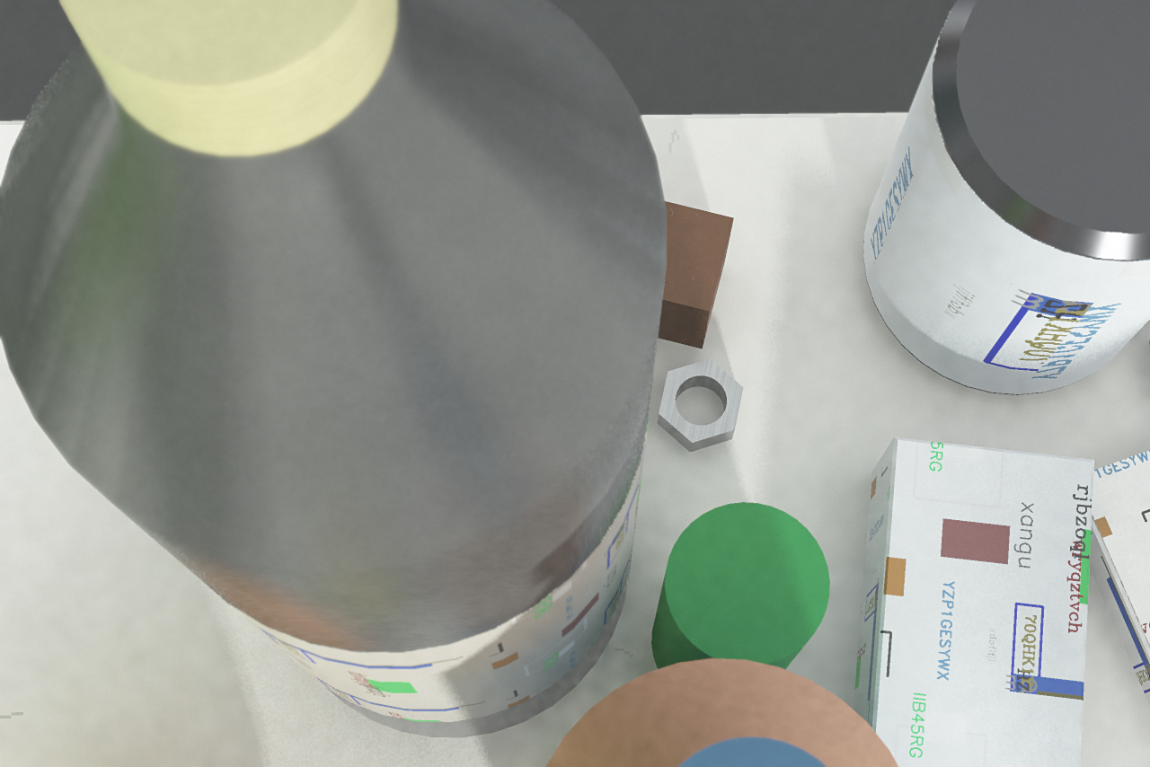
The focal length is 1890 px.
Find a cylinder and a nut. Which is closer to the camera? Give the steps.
Cylinder: at (741, 588), depth ≈ 38.2 cm
Nut: at (711, 381), depth ≈ 47.4 cm
Depths: 38.2 < 47.4
Closer to the camera: cylinder
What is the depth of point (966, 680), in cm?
42.4
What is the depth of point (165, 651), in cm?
46.4
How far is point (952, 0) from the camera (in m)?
1.22
